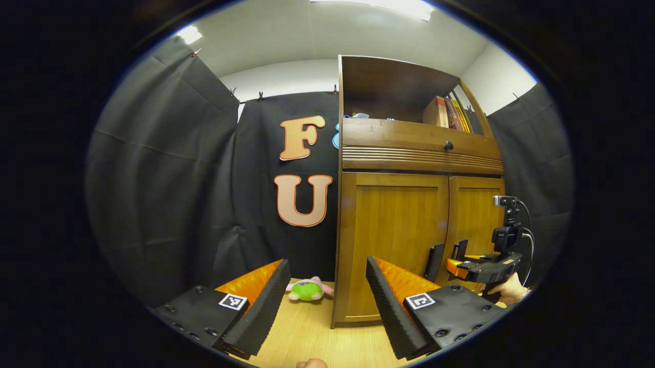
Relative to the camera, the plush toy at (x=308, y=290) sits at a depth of 575 mm.
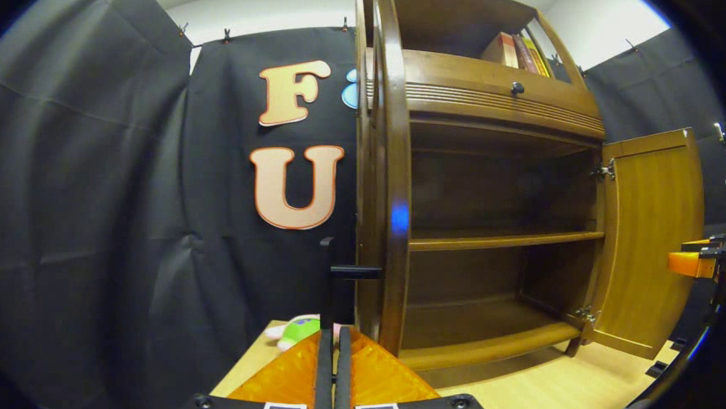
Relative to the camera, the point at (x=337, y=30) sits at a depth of 1018 mm.
